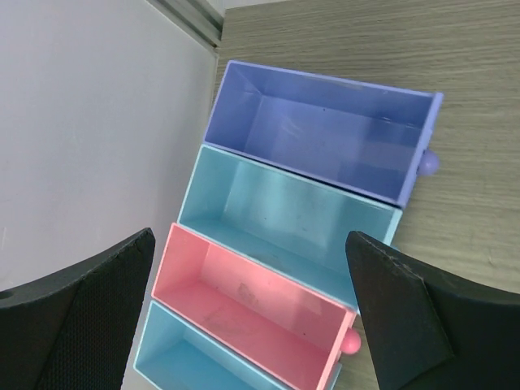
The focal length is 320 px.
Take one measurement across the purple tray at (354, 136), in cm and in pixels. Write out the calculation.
Physical size ≈ 17.7 cm
Edges: (210, 117), (432, 152)
Size in pixels = √((432 − 210)² + (152 − 117)²) = 225 px
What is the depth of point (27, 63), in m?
0.209
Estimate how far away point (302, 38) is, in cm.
31.6
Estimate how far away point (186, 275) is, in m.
0.325
